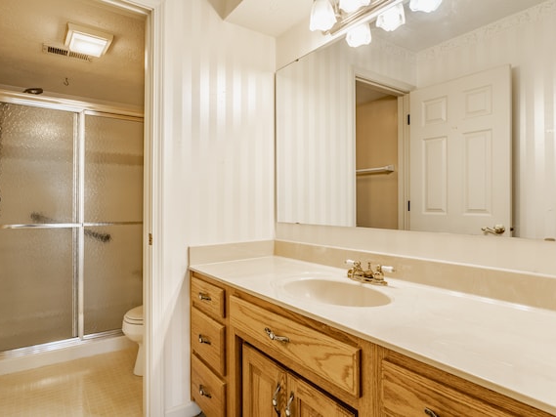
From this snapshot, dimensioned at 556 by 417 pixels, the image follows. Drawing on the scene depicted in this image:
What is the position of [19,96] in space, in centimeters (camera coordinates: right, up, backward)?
(-179, 78, -221)

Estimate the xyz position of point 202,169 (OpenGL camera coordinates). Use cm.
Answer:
(-38, 20, -164)

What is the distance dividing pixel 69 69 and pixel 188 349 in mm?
2352

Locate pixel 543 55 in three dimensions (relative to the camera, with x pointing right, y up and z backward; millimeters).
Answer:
(776, 449, -974)

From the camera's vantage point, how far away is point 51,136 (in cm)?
240

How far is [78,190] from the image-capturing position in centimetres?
249

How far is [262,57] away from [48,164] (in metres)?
1.82

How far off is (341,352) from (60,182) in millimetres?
2520

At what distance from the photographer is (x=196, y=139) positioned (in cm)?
162

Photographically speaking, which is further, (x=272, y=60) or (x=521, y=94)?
(x=272, y=60)

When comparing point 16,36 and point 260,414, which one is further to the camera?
point 16,36

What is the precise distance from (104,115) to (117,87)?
18.5 inches

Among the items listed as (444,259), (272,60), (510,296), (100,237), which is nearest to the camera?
(510,296)

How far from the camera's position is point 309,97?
68.5 inches

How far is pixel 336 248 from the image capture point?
1535 millimetres

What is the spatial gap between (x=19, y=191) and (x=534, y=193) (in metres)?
2.97

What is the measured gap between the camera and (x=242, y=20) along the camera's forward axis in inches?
67.5

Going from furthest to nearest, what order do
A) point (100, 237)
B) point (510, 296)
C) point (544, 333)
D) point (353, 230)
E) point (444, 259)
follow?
point (100, 237) > point (353, 230) > point (444, 259) > point (510, 296) > point (544, 333)

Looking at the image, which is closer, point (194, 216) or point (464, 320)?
point (464, 320)

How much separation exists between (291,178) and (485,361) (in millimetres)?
1341

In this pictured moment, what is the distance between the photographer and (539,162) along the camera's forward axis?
0.98 metres

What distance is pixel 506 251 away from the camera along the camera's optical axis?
1.05 metres

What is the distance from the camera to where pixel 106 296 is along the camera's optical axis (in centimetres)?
264
